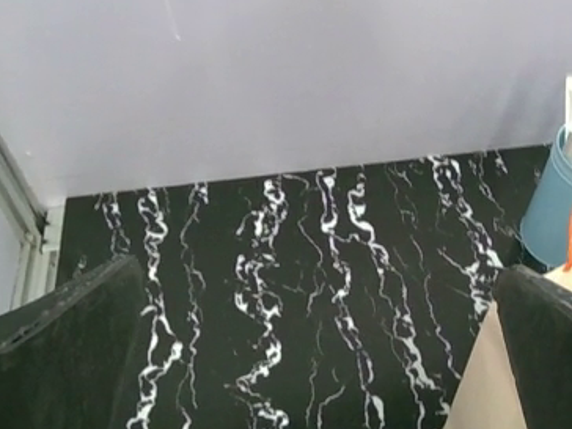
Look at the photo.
What's the z-distance of the spot at (352,371) from the camera in centimeters?
65.8
Is the spot at (514,10) nearer the camera than the spot at (403,113) is? True or false?
True.
Let me check the distance from the spot at (315,357) to the spot at (327,377). (Unit: centimeters)
2.7
How far away does the spot at (315,357) sit from the point where this was shot in centimeters?
67.1
